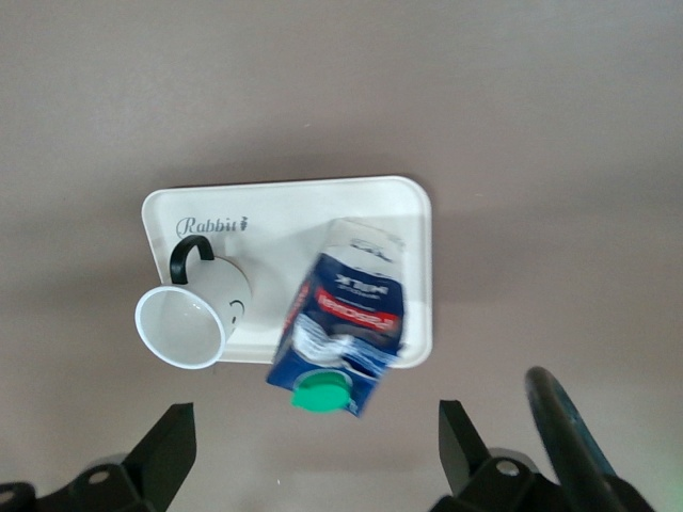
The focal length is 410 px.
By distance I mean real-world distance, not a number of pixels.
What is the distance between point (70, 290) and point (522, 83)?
558 millimetres

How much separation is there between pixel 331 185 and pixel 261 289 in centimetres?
14.9

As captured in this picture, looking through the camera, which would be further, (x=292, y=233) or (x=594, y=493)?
(x=292, y=233)

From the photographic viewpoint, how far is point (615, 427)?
0.469m

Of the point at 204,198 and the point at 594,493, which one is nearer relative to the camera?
the point at 594,493

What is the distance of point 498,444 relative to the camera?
0.508 m

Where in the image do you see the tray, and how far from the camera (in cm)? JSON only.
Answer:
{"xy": [279, 209], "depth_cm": 42.5}

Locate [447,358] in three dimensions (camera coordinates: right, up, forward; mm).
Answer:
(119, -116, 472)

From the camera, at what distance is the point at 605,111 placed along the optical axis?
342 millimetres

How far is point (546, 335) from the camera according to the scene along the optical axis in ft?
1.436

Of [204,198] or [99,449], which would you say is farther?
[99,449]

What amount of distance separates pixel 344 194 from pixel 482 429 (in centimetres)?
33.5

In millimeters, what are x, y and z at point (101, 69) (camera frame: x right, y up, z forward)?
(-237, 184, 400)

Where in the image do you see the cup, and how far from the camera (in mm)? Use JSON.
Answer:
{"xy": [191, 320], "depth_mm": 446}

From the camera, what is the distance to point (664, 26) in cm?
31.3

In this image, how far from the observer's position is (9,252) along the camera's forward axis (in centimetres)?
51.0

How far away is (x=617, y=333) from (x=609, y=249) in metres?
0.097

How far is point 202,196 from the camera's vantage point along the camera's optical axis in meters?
0.434

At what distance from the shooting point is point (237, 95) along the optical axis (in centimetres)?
38.8

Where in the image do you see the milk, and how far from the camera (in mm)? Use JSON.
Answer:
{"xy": [342, 320], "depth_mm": 249}
